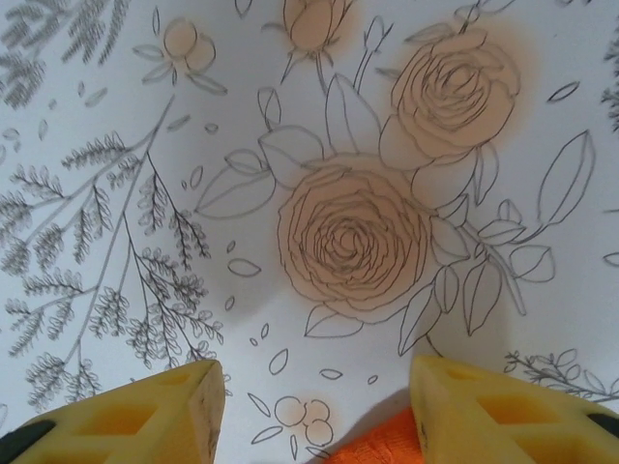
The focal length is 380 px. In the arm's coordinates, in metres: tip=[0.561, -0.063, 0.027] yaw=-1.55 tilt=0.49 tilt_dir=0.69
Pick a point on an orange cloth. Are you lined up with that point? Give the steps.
Orange cloth: at (392, 444)
Going straight down, the gripper lands at: (325, 363)
Error right in the image ≈ 0.018 m
Error up in the image ≈ -0.018 m
Image right, in the arm's axes = (cos(yaw), sin(yaw)) = (cos(-1.55), sin(-1.55)) = (0.021, -1.000)
Image up, in the arm's axes = (-sin(yaw), cos(yaw)) = (1.000, 0.021)
Move = error right × image right + error up × image up = 0.018 × (0.021, -1.000) + (-0.018) × (1.000, 0.021) = (-0.018, -0.018) m
Goal = tip + move = (0.561, -0.063) + (-0.018, -0.018) = (0.543, -0.081) m
Length of the move = √((-0.018)² + (-0.018)²) = 0.025 m
Lined up (within 0.02 m)? 0.025 ≥ 0.02, so no
